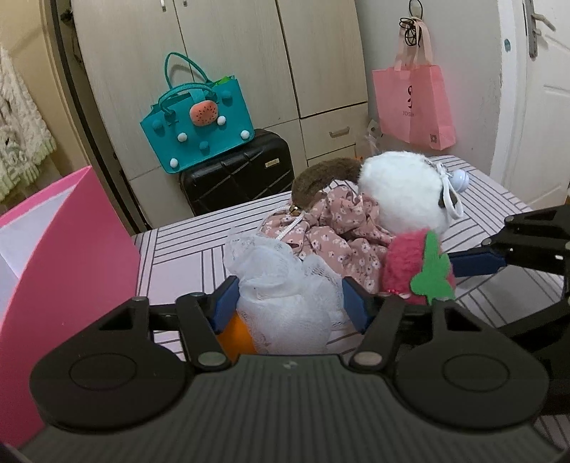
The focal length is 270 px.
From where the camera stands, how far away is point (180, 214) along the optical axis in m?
1.00

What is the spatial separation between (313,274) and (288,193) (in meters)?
0.16

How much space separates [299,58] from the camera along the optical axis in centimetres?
86.4

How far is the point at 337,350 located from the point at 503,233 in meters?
0.13

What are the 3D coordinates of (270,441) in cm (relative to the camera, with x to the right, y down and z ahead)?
(-0.3, 4.0, 3.5)

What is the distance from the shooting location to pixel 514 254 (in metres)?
0.12

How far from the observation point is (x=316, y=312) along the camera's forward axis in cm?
12.7

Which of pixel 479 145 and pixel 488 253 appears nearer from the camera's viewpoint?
pixel 488 253

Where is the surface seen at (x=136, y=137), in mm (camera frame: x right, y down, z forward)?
(-521, -284, 780)

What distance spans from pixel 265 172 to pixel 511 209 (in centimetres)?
68.7

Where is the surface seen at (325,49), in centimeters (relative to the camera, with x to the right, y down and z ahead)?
(14.5, -66.3, 87.6)

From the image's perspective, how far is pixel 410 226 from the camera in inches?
6.83

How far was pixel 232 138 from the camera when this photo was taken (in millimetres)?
748

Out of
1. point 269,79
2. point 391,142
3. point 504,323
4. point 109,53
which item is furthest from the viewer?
point 391,142

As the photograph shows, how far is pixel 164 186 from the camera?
91.1 cm

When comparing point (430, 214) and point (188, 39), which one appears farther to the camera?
point (188, 39)

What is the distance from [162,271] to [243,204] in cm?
11.5

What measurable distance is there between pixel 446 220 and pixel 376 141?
3.244ft

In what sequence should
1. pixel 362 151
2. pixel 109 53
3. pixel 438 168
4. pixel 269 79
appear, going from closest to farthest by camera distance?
pixel 438 168, pixel 109 53, pixel 269 79, pixel 362 151

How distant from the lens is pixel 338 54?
904 millimetres

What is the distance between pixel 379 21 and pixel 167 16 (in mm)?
774

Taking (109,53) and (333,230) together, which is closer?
(333,230)

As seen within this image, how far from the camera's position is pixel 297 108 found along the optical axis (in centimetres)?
97.2
